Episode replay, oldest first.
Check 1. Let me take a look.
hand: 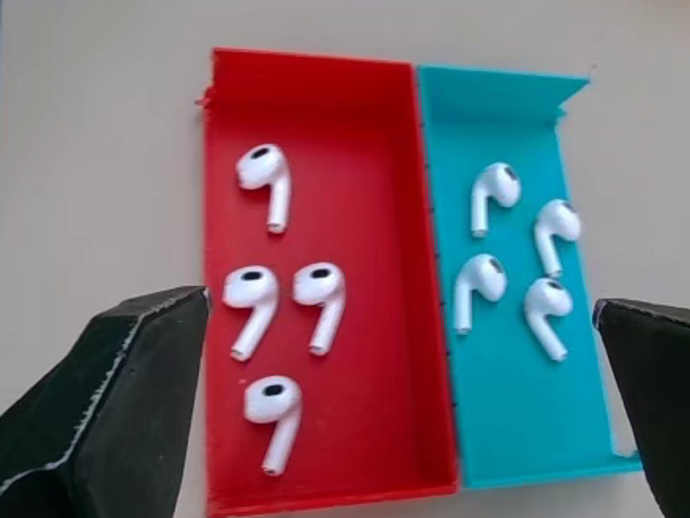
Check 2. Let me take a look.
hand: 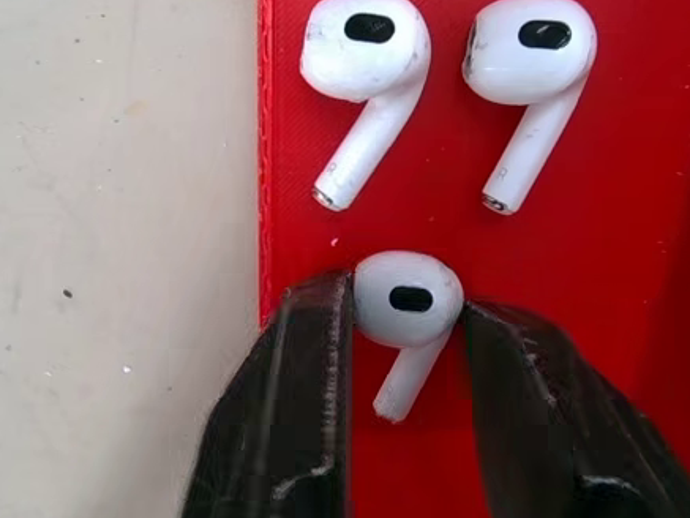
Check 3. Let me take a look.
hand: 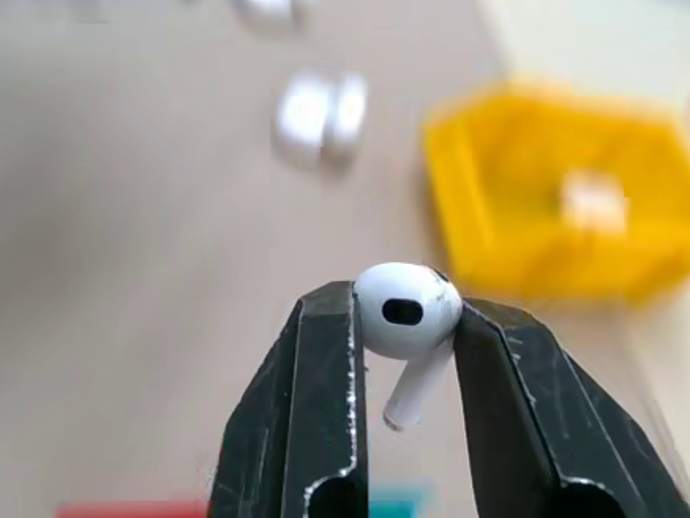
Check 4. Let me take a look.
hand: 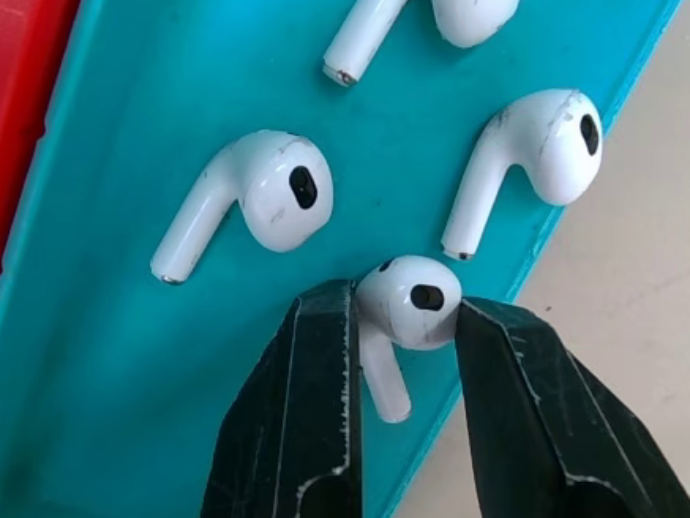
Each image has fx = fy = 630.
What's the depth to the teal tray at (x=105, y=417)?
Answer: About 10 centimetres.
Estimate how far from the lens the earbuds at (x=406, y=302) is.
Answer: About 9 centimetres.
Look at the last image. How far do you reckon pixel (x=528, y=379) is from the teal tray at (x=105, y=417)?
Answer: About 7 centimetres.
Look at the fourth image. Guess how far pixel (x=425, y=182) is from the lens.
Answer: About 10 centimetres.
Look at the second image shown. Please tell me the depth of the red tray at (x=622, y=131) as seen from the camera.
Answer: About 10 centimetres.
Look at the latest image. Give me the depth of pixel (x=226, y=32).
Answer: About 9 centimetres.
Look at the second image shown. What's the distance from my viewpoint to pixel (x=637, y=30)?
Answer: About 9 centimetres.
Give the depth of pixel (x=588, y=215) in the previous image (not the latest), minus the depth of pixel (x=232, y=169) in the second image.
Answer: 31 centimetres.
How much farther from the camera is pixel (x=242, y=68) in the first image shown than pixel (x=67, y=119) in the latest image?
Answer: 15 centimetres.
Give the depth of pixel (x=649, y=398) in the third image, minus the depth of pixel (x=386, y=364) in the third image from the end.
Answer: 25 centimetres.
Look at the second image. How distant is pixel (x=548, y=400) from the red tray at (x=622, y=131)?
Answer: About 5 centimetres.
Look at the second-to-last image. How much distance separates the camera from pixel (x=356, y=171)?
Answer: About 39 centimetres.
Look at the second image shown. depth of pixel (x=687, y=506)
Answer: About 6 centimetres.
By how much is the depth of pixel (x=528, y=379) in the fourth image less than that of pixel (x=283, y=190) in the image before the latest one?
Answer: 29 centimetres.
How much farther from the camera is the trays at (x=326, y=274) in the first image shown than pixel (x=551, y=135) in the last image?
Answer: 13 centimetres.
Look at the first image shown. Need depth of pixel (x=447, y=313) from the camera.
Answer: About 22 centimetres.
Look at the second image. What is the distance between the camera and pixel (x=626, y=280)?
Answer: About 10 centimetres.
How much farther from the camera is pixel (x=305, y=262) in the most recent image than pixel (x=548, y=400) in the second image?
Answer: 3 centimetres.
